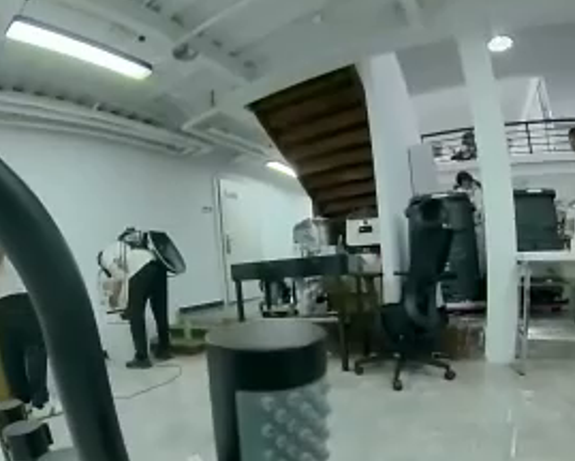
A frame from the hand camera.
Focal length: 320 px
nearer the camera, pixel (26,385) or pixel (467,242):
Pixel (26,385)
depth of pixel (317,205):
510 centimetres
pixel (107,178) distance to camera:
367 centimetres
depth reading for pixel (424,314):
183 centimetres
depth reading for pixel (116,389):
212 centimetres
pixel (242,163) distance to camera:
581 centimetres
pixel (26,385) → pixel (424,314) length:
271 centimetres
